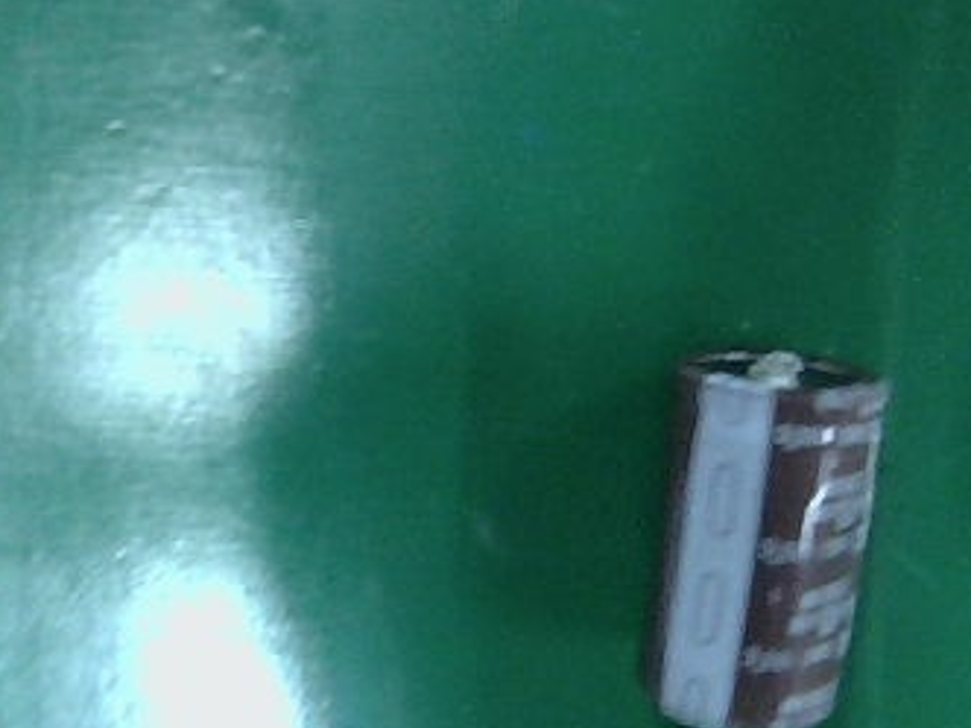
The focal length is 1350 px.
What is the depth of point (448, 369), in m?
0.20
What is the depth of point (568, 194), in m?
0.20
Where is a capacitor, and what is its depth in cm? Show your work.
Position in the image: (776, 428)
Edges: (669, 533), (861, 553)
Span in pixels = √((861 - 669)² + (553 - 533)²) = 193 px
Physical span ≈ 2.9 cm
Depth = focal length · physical span / span in pixels = 1350 · 2.9 / 193 = 20.3 cm
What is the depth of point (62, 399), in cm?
20.7
